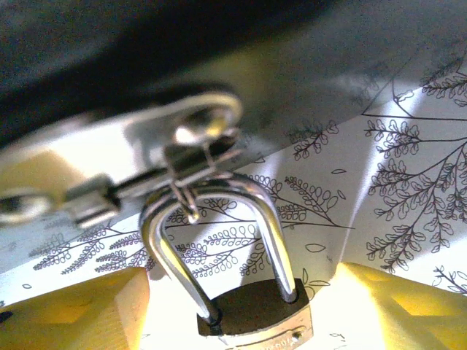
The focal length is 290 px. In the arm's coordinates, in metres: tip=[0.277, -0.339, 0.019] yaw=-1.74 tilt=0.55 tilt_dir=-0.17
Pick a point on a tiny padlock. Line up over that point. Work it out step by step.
Tiny padlock: at (258, 315)
Spot straight below the gripper: (241, 279)
Offset right in the picture ≈ 0.004 m
Offset up in the picture ≈ -0.007 m
Picture right, in the arm's axes = (cos(yaw), sin(yaw)) = (cos(-1.74), sin(-1.74)) = (-0.168, -0.986)
Picture up, in the arm's axes = (-sin(yaw), cos(yaw)) = (0.986, -0.168)
Move = offset right · picture right + offset up · picture up = 0.004 · (-0.168, -0.986) + (-0.007) · (0.986, -0.168) = (-0.008, -0.003) m
Target = tip + move = (0.277, -0.339) + (-0.008, -0.003) = (0.269, -0.342) m
Distance to move = √((-0.008)² + (-0.003)²) = 0.009 m
Lined up already (within 0.02 m)? 0.009 < 0.02, so yes
